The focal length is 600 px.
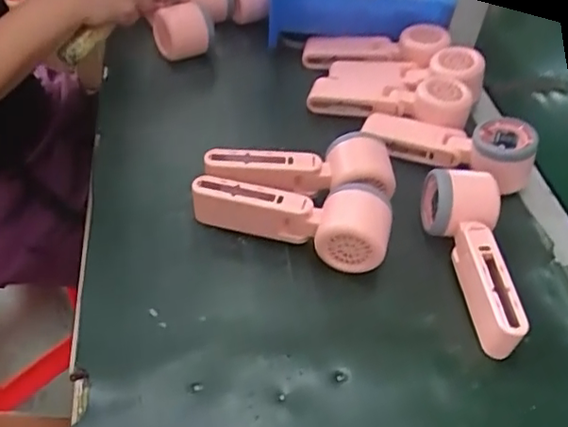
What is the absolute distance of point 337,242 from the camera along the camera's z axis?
0.488 m

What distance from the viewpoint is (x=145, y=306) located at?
0.478 m

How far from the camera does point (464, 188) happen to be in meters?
0.509

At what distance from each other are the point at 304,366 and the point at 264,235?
12.2 cm

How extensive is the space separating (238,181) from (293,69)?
0.273 m

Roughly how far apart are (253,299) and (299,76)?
34.5 cm

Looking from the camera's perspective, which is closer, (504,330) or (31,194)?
(504,330)

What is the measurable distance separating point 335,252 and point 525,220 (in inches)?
7.72

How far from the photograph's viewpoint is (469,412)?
43.7cm

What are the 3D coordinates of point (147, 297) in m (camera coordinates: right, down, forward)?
(-0.109, 0.067, 0.483)

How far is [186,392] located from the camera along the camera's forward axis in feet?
1.407

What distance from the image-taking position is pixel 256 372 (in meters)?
0.443

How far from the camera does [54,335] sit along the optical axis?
120.3cm

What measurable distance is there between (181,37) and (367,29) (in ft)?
0.736

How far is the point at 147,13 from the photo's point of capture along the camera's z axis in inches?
25.34

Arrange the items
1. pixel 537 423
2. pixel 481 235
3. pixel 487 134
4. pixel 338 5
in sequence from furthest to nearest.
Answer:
1. pixel 338 5
2. pixel 487 134
3. pixel 481 235
4. pixel 537 423

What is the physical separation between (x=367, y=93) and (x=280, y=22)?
13.6 cm

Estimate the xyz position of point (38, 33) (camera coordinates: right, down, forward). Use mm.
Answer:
(-269, -196, 658)

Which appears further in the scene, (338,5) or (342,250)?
(338,5)

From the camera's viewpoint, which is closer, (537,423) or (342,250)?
(537,423)

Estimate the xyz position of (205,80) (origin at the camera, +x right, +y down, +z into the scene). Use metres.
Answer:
(-0.092, -0.155, 0.703)

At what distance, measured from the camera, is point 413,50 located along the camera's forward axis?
677mm

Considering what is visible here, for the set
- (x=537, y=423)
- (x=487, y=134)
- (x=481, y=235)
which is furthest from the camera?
(x=487, y=134)
